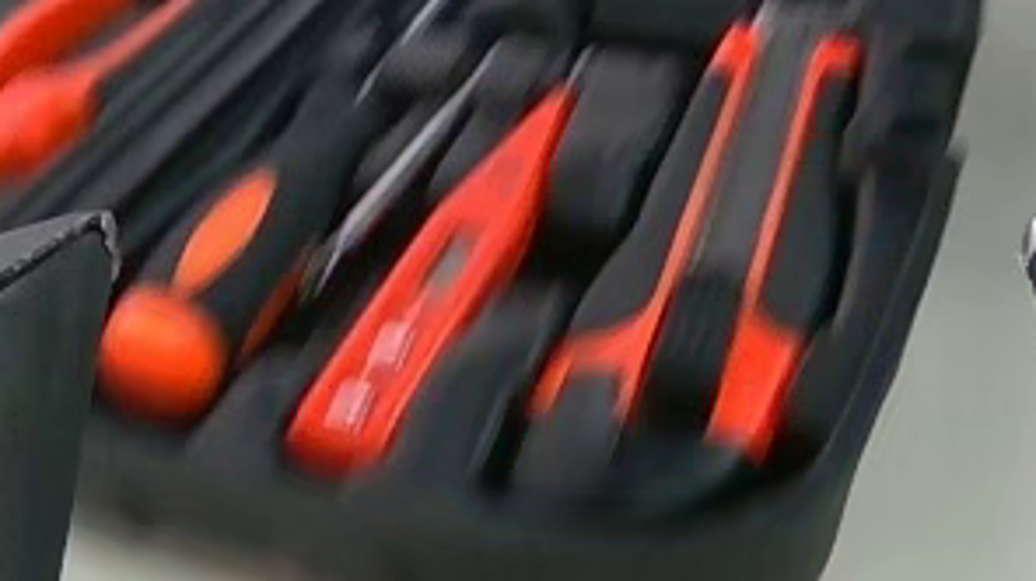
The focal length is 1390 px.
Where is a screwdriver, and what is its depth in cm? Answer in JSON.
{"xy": [694, 320], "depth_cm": 21.9}
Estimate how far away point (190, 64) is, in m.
0.288
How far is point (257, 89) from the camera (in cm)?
28.5
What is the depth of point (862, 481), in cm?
21.4
